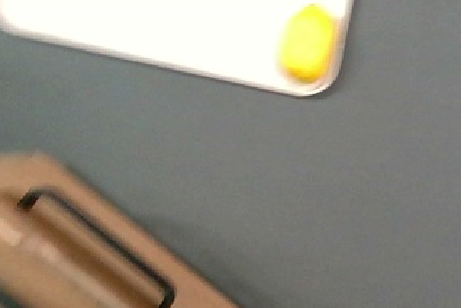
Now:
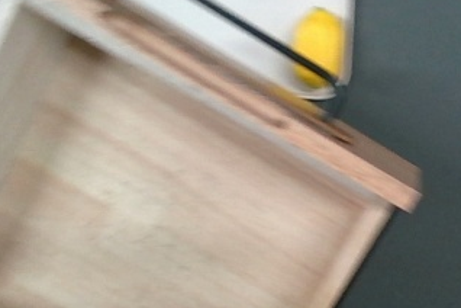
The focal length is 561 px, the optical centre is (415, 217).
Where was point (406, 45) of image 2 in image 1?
[399, 55]
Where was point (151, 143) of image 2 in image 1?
moved
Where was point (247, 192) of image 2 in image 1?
moved
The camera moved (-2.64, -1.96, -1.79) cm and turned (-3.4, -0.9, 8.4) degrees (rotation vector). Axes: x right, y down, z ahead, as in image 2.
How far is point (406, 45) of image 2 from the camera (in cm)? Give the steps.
In image 1: (399, 55)
Lens distortion: small
With the camera's turn undone = (399, 55) rotated by (3.4, 0.9, -8.4) degrees = (381, 22)
Parallax in x = 381 - 406 = -25 px
Pixels from centre = 381 - 415 = -34 px
Depth = (focal length × move right - pixels from centre × move ahead) / parallax = (561 × (-2.64) - (-34) × (-1.79)) / (-25) = (-1481.04 - 60.86) / (-25) = -1541.9 / (-25) = 61.7 cm
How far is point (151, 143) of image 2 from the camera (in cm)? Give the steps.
In image 1: it moved, so can't triangulate
Estimated depth ≈ 36.4 cm
